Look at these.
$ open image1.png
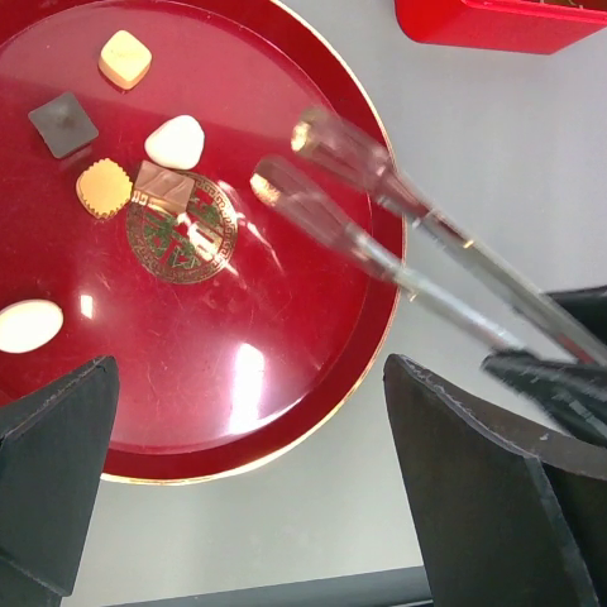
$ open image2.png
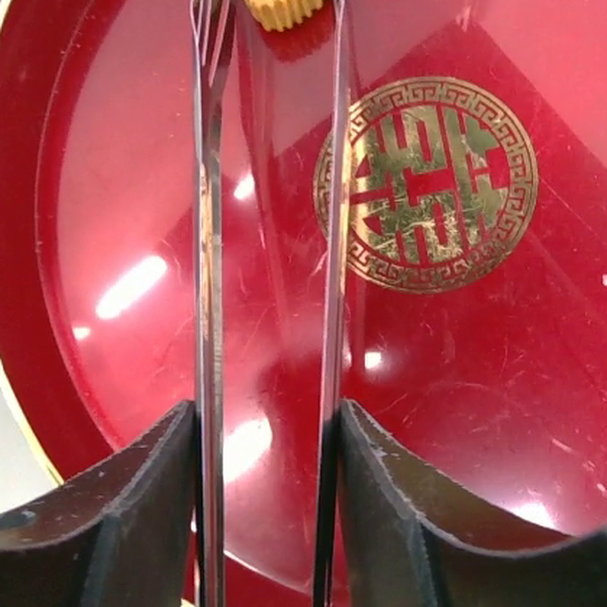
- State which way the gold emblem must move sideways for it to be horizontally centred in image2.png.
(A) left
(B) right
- (A)
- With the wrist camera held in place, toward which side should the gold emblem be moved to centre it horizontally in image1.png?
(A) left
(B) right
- (B)
